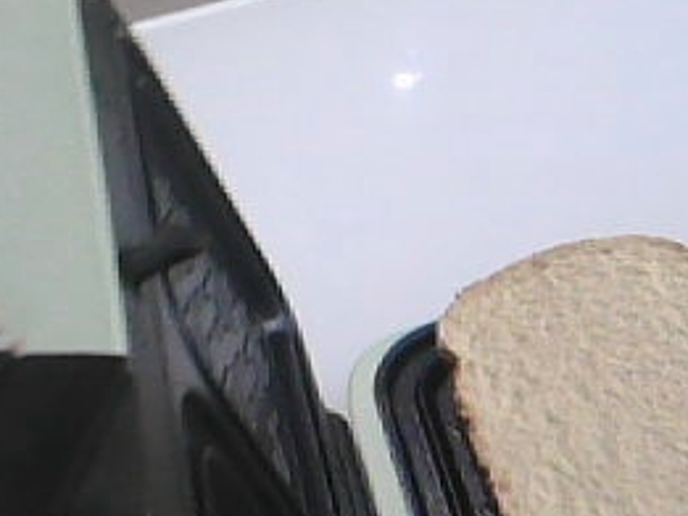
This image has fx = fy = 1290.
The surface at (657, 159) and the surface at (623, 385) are 20.2 cm apart.
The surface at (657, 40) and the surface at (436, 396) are 28.8 cm apart.
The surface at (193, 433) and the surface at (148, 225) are 4.7 cm apart.
